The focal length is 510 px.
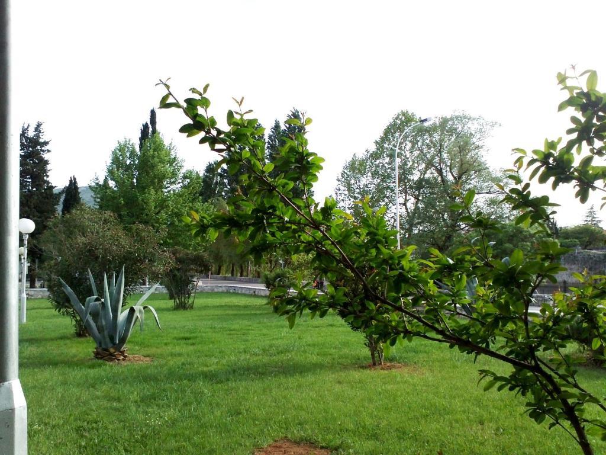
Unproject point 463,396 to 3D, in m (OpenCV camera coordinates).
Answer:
(1.77, 1.86, 5.58)

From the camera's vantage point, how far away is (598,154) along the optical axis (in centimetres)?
181

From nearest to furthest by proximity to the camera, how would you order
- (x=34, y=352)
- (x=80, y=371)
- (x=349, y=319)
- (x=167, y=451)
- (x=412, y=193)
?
1. (x=349, y=319)
2. (x=167, y=451)
3. (x=80, y=371)
4. (x=34, y=352)
5. (x=412, y=193)

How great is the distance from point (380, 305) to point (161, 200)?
3901cm

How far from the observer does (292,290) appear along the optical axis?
2502 mm

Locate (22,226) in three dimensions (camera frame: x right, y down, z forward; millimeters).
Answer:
(-7955, -42, 14320)

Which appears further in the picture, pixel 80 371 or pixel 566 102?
pixel 80 371

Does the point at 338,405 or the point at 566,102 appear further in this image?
the point at 338,405

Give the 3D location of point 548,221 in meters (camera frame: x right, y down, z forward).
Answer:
(0.96, -0.02, 1.97)

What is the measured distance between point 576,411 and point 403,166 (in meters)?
27.0

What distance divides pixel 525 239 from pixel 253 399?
20392mm

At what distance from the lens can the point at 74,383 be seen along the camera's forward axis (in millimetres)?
6547

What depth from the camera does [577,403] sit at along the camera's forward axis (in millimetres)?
1971

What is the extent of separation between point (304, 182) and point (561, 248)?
955 millimetres

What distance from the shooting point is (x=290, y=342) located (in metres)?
10.0

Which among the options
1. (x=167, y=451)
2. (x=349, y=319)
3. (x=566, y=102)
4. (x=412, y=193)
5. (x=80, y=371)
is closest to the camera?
(x=566, y=102)

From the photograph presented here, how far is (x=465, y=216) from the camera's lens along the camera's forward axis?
2.00 meters

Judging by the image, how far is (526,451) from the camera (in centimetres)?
395

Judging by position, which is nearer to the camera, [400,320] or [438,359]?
[400,320]

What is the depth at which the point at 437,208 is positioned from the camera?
84.2 ft

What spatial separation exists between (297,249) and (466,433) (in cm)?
310

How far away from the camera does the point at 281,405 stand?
5.31 metres

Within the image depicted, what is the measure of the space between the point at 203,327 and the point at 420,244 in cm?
1451
